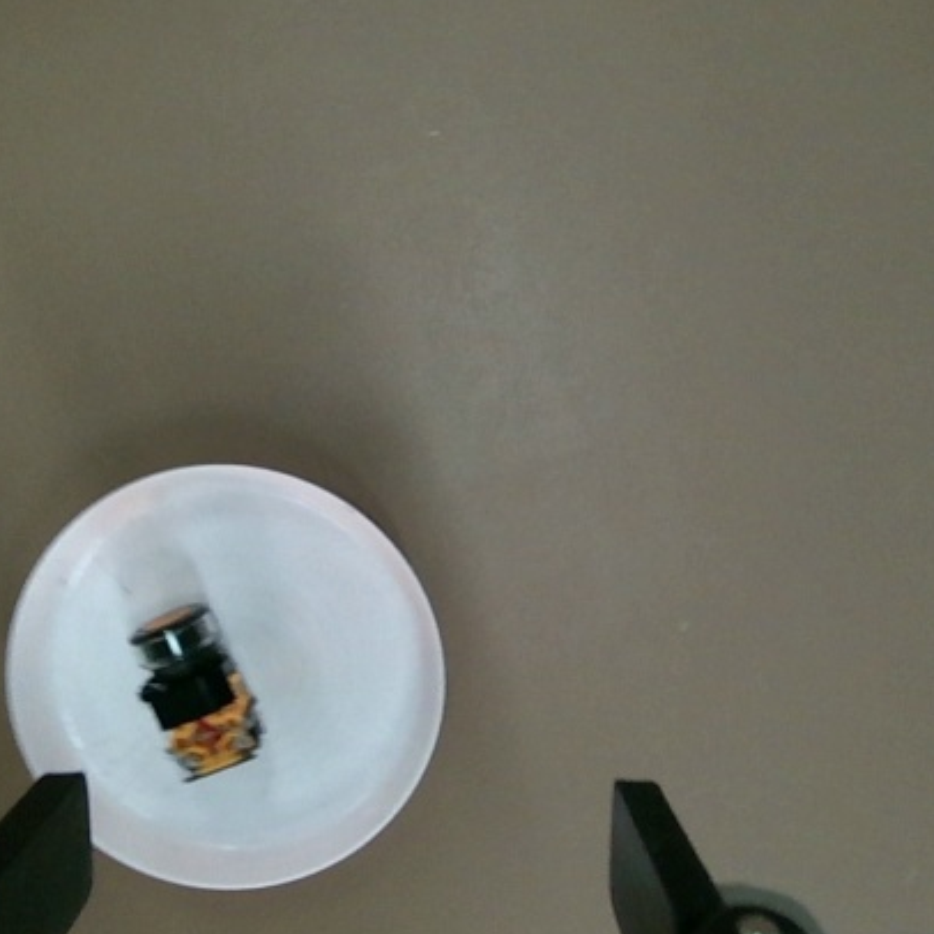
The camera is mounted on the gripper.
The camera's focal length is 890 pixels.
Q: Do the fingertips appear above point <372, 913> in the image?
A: yes
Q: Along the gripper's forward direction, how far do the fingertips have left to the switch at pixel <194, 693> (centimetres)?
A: about 19.4 centimetres
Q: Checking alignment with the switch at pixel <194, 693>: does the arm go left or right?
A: left
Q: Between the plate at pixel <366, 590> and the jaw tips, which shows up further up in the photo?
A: the plate at pixel <366, 590>
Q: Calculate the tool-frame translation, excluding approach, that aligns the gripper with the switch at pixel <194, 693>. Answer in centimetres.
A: 7.8 centimetres left; 5.1 centimetres down
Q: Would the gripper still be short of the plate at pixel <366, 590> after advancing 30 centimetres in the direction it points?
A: no
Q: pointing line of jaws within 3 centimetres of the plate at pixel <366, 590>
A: yes
